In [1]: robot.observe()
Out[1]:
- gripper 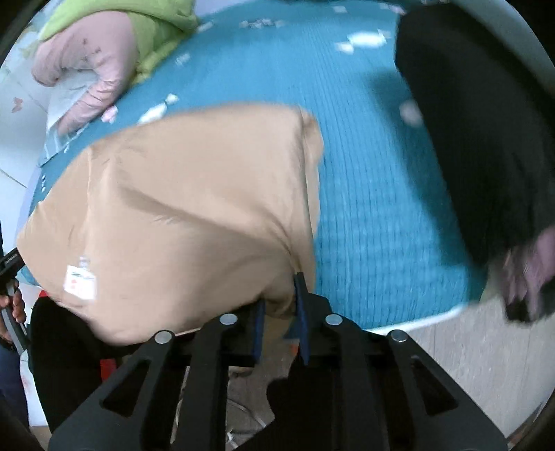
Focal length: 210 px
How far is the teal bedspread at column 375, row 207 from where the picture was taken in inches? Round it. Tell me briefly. That's 8 inches.
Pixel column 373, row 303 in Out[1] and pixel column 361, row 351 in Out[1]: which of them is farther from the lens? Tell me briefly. Pixel column 373, row 303 in Out[1], by depth.
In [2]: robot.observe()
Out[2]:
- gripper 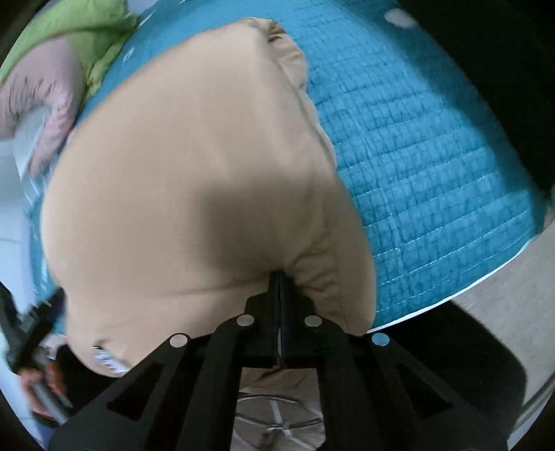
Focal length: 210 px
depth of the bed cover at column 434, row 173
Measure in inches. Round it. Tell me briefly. Estimated at 4 inches.
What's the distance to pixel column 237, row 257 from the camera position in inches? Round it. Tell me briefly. I'd say 5 inches.
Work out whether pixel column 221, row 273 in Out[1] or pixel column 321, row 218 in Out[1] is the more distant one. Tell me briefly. The more distant is pixel column 321, row 218 in Out[1].
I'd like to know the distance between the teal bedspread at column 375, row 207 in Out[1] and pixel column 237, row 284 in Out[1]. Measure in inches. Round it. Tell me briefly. I'd say 7 inches.
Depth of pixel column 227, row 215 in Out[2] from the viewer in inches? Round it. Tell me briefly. Looks like 5 inches.
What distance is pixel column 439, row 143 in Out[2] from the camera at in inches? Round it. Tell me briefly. 4 inches from the camera.
